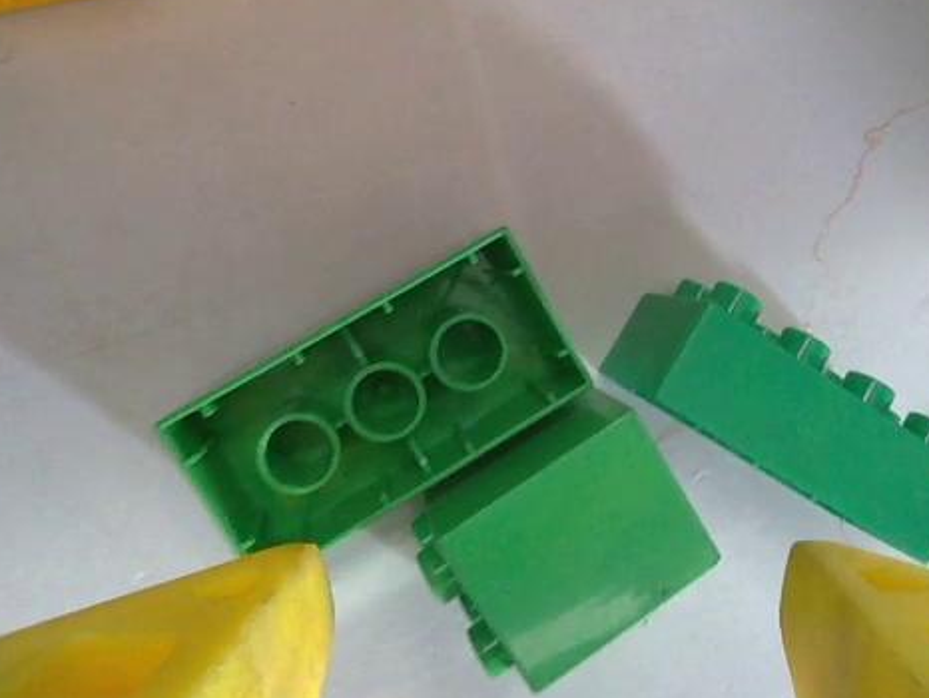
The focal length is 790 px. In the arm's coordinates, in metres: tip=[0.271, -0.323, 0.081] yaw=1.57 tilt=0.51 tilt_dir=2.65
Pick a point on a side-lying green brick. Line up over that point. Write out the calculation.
Side-lying green brick: at (573, 563)
Going straight down, the gripper lands at: (507, 513)
Offset right in the picture ~ 0.010 m
Offset up in the picture ~ -0.009 m
Picture right, in the arm's axes = (cos(yaw), sin(yaw)) = (cos(1.57), sin(1.57)) = (0.001, 1.000)
Picture up, in the arm's axes = (-sin(yaw), cos(yaw)) = (-1.000, 0.001)
Move = offset right * picture right + offset up * picture up = 0.010 * (0.001, 1.000) + (-0.009) * (-1.000, 0.001) = (0.009, 0.010) m
New position = tip + move = (0.271, -0.323) + (0.009, 0.010) = (0.280, -0.313) m
Length of the move = sqrt(0.009**2 + 0.010**2) = 0.013 m
Lined up already (within 0.02 m)? 0.013 < 0.02, so yes
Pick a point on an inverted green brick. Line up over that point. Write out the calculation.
Inverted green brick: at (373, 413)
Going straight down, the gripper lands at: (507, 513)
Offset right in the picture ~ -0.020 m
Offset up in the picture ~ 0.015 m
Picture right, in the arm's axes = (cos(yaw), sin(yaw)) = (cos(1.57), sin(1.57)) = (0.001, 1.000)
Picture up, in the arm's axes = (-sin(yaw), cos(yaw)) = (-1.000, 0.001)
Move = offset right * picture right + offset up * picture up = -0.020 * (0.001, 1.000) + 0.015 * (-1.000, 0.001) = (-0.015, -0.020) m
New position = tip + move = (0.271, -0.323) + (-0.015, -0.020) = (0.256, -0.343) m
Length of the move = sqrt((-0.015)**2 + (-0.020)**2) = 0.025 m
Lined up already (within 0.02 m)? 0.025 >= 0.02, so no
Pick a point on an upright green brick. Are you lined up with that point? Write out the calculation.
Upright green brick: at (792, 433)
Going straight down, the gripper lands at: (507, 513)
Offset right in the picture ~ 0.049 m
Offset up in the picture ~ 0.010 m
Picture right, in the arm's axes = (cos(yaw), sin(yaw)) = (cos(1.57), sin(1.57)) = (0.001, 1.000)
Picture up, in the arm's axes = (-sin(yaw), cos(yaw)) = (-1.000, 0.001)
Move = offset right * picture right + offset up * picture up = 0.049 * (0.001, 1.000) + 0.010 * (-1.000, 0.001) = (-0.010, 0.049) m
New position = tip + move = (0.271, -0.323) + (-0.010, 0.049) = (0.261, -0.274) m
Length of the move = sqrt((-0.010)**2 + 0.049**2) = 0.050 m
Lined up (within 0.02 m)? 0.050 >= 0.02, so no
